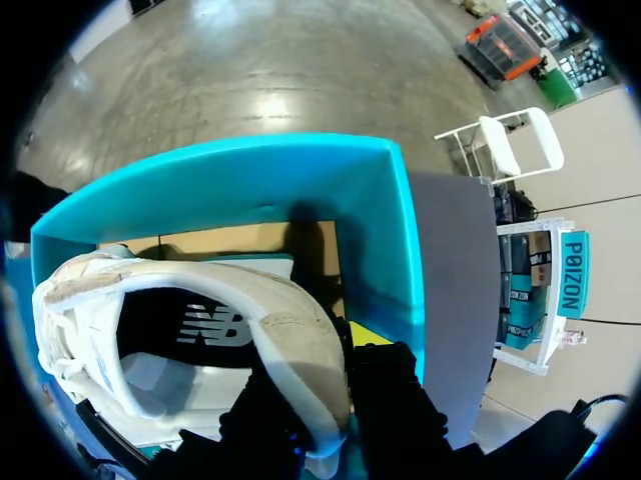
(1) Distance of pixel (273, 129) from the lens in m? Round it. Reply in plain English.
Solution: About 1.00 metres from the camera.
(2) How far would I have to move to get from pixel (493, 176) to pixel (283, 214) in a straight line in m? Round it. Reply in plain English.
Solution: About 2.03 metres, straight-line.
(3) Please tell me the depth of pixel (283, 214) as seen from the camera. Answer in m. Round it. Reply in plain English.
Solution: Estimated at 0.19 metres.
(4) I want to know how far pixel (315, 144) is from the camera. Answer in m. Round it. Reply in plain English.
Solution: 0.10 metres, roughly.
(5) Relative to the camera, is pixel (262, 238) farther off than pixel (493, 176)? Yes or no?
Solution: No.
(6) Please compute the straight-line distance between pixel (273, 129) and pixel (368, 201). Answer in m. Round it. Reply in plain English.
Solution: It comes to 1.11 metres.
